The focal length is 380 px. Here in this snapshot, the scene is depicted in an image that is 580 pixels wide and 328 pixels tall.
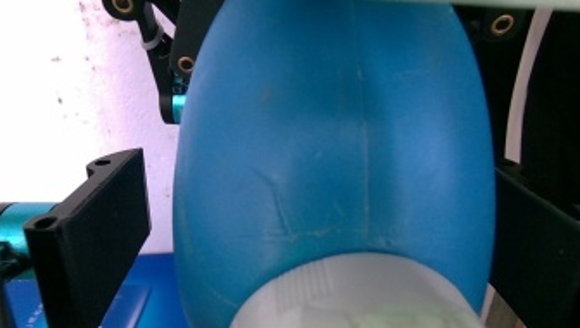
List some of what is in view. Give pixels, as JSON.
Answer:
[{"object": "pale cap", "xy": [356, 320]}]

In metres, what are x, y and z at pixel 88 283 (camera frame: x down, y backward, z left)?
(0.026, -0.079, 0.044)

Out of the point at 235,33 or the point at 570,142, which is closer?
the point at 235,33

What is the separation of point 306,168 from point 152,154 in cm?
27.6

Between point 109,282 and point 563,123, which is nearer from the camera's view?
point 109,282

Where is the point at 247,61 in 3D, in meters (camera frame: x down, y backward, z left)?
(-0.016, -0.059, 0.007)

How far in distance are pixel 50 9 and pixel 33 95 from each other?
0.222ft

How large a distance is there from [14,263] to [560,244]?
10.5cm

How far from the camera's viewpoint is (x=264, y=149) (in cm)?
5.7

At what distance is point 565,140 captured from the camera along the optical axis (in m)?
0.352

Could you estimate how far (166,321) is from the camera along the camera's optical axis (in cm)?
26.4

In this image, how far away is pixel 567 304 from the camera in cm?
7.3

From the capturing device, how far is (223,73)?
0.061 m

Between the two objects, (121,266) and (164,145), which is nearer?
(121,266)

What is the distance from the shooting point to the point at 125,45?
27.2 centimetres

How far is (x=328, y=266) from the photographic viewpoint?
0.055 m

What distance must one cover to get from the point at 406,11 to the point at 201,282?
5.5 cm

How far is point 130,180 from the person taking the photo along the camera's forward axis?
0.332 feet
